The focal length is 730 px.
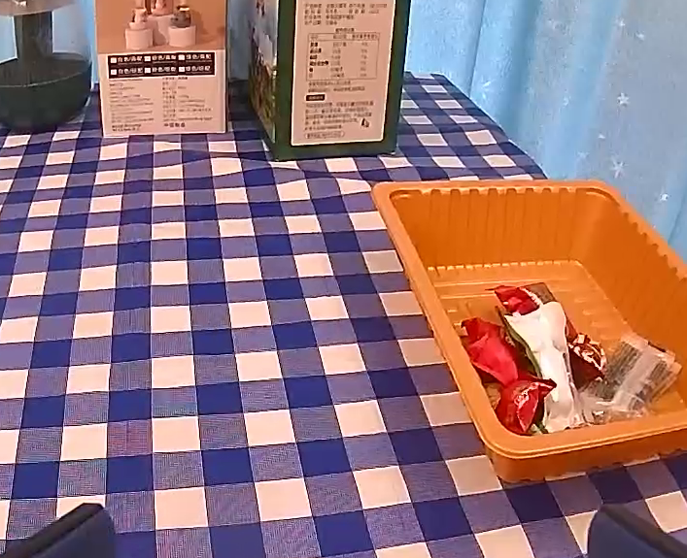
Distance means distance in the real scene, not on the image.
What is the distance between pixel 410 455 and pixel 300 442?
6.5cm

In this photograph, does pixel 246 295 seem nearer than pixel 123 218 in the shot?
Yes

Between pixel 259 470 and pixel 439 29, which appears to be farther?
pixel 439 29

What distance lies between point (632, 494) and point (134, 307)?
359 mm

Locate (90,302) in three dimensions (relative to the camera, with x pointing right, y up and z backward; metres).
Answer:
(-0.185, -0.015, -0.510)

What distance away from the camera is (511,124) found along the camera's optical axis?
1071mm

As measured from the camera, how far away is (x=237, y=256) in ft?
1.861

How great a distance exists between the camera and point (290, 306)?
0.524 metres

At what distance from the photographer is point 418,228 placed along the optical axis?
1.835ft

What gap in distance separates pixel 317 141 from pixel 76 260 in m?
0.269

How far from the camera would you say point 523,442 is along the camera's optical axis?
34.5cm

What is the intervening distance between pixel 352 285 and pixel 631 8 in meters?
0.671

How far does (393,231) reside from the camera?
1.626ft

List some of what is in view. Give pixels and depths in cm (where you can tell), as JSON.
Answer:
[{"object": "dark glass jar", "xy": [34, 49]}, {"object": "white box", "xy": [160, 54], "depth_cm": 69.7}, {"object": "orange tray", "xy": [654, 264], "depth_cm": 51.5}, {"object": "green box", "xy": [339, 42], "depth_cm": 65.1}]

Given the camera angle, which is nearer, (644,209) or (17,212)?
(17,212)

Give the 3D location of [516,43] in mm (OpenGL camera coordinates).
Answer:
(250, 348, -1006)

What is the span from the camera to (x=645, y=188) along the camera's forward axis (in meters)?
1.063

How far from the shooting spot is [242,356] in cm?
47.7
